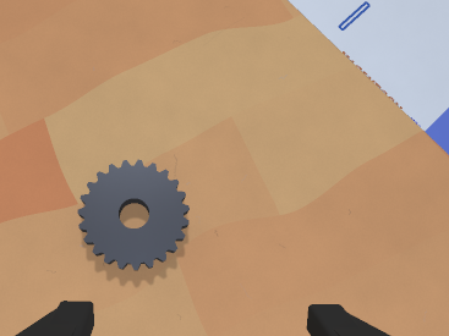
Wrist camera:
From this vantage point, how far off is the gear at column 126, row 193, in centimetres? 19.9cm
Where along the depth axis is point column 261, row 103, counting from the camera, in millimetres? 235mm
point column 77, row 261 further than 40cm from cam no
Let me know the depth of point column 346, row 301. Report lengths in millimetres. 216mm
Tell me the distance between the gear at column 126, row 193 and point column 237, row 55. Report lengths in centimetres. 9.5cm
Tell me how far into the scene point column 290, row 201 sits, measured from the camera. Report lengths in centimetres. 22.4cm
